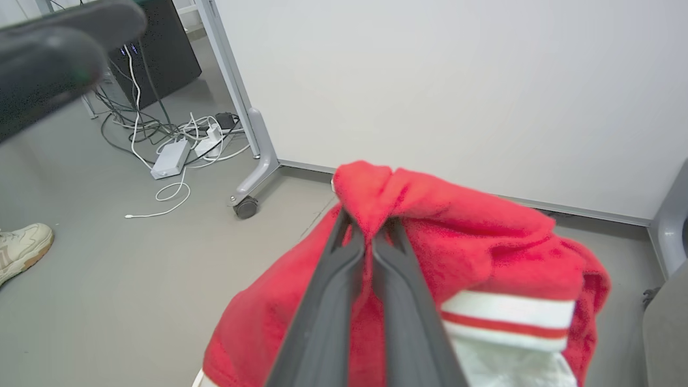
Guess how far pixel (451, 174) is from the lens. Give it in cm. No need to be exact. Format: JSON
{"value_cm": 71}
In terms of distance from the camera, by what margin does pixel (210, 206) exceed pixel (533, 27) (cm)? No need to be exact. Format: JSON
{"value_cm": 51}
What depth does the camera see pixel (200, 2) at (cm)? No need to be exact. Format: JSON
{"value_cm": 71}
